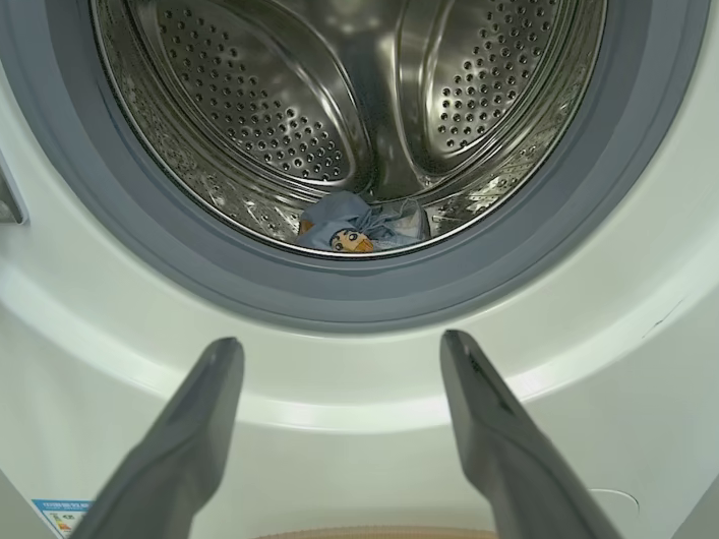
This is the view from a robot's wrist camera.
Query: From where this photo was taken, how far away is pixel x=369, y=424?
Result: roughly 356 mm
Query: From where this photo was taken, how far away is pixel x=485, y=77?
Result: roughly 562 mm
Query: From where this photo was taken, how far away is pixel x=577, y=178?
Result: roughly 271 mm
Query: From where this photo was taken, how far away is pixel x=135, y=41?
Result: roughly 530 mm
